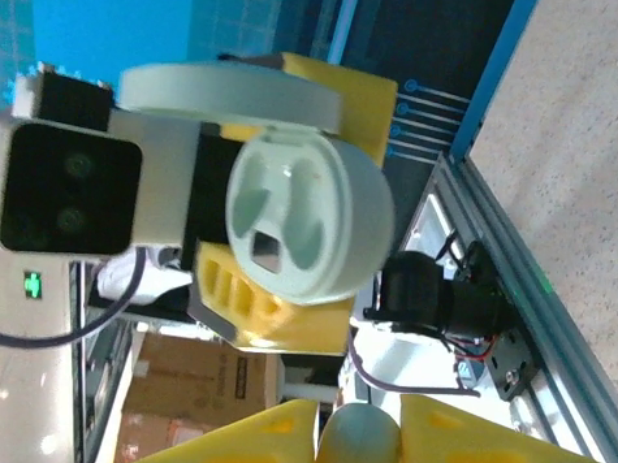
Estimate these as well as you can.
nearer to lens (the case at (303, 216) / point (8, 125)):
The case at (303, 216)
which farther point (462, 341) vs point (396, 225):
Point (396, 225)
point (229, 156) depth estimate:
18.9 centimetres
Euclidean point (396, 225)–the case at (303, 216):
78.3 centimetres
